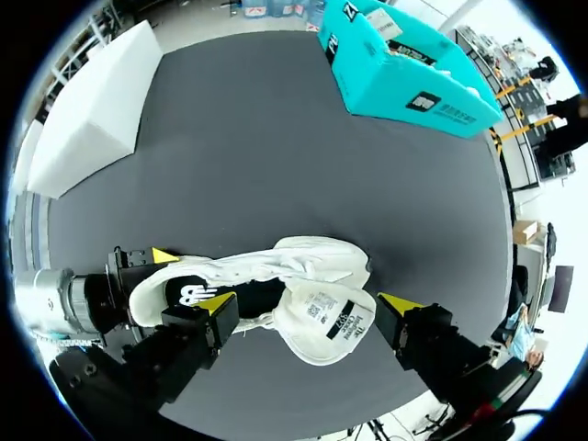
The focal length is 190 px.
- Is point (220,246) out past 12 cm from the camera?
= Yes.
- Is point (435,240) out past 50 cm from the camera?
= No.
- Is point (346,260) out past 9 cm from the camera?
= Yes.
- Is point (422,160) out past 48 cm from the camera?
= No.
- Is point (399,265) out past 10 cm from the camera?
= Yes.
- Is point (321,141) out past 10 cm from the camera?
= Yes.
